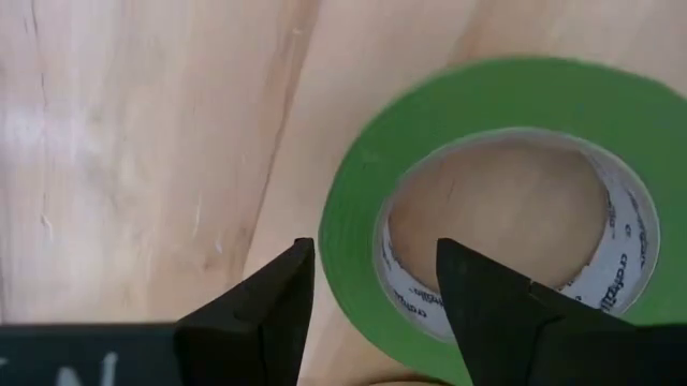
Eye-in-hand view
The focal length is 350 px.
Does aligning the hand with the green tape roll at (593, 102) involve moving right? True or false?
True.
